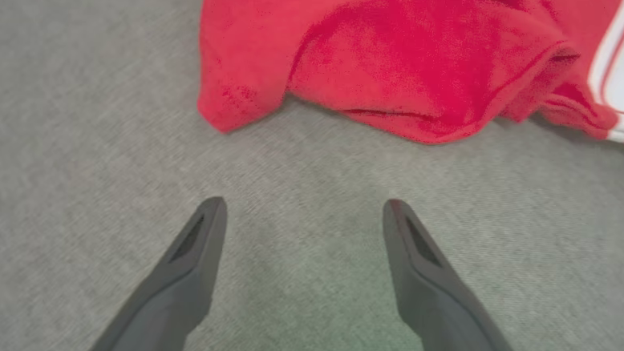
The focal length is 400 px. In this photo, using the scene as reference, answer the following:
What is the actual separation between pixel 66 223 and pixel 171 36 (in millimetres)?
91

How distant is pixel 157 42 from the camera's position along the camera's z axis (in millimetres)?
173

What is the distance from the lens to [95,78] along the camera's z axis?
0.535 feet

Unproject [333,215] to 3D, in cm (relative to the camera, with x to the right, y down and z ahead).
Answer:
(0.9, 1.6, 16.6)

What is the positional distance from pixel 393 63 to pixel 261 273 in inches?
4.03

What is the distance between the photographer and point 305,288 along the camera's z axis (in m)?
0.15

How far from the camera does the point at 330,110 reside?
0.591ft

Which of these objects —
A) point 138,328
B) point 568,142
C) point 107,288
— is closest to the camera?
point 138,328

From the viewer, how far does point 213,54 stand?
0.501ft

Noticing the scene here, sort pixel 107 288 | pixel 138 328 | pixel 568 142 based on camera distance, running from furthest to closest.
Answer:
pixel 568 142, pixel 107 288, pixel 138 328

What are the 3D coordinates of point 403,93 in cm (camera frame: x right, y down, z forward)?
(3.9, -3.5, 16.8)

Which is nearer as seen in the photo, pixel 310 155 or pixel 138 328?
pixel 138 328

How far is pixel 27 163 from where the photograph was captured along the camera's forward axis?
15.0cm

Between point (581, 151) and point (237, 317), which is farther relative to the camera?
point (581, 151)

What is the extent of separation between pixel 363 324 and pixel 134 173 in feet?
0.35

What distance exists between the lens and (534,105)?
17.7 cm

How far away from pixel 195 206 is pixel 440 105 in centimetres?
11.1

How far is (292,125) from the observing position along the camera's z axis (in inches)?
6.85

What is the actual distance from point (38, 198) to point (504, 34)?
19.7cm

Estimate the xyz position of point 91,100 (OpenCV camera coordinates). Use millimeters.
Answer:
(-93, -31, 160)

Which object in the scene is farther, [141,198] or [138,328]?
[141,198]

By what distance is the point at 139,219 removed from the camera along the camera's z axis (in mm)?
151

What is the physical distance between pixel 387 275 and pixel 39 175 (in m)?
0.14
